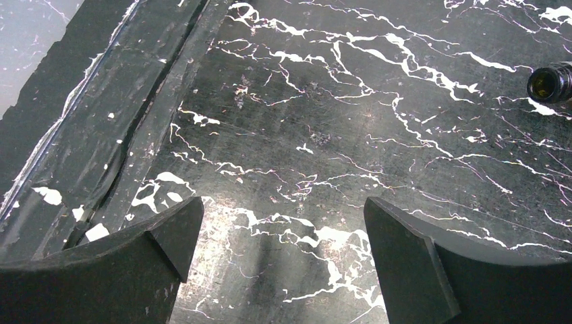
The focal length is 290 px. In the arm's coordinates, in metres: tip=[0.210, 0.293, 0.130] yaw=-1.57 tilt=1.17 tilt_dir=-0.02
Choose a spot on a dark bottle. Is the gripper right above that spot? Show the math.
Dark bottle: at (549, 87)
Spot straight below the gripper: (278, 225)
Offset right in the picture ~ 0.193 m
Offset up in the picture ~ 0.087 m
Picture right, in the arm's axes = (cos(yaw), sin(yaw)) = (cos(-1.57), sin(-1.57)) = (0.001, -1.000)
Picture up, in the arm's axes = (-sin(yaw), cos(yaw)) = (1.000, 0.001)
Move = offset right * picture right + offset up * picture up = 0.193 * (0.001, -1.000) + 0.087 * (1.000, 0.001) = (0.087, -0.193) m
Target = tip + move = (0.210, 0.293) + (0.087, -0.193) = (0.297, 0.100) m
Length of the move = sqrt(0.087**2 + (-0.193)**2) = 0.212 m
Lined up (within 0.02 m)? 0.212 >= 0.02, so no
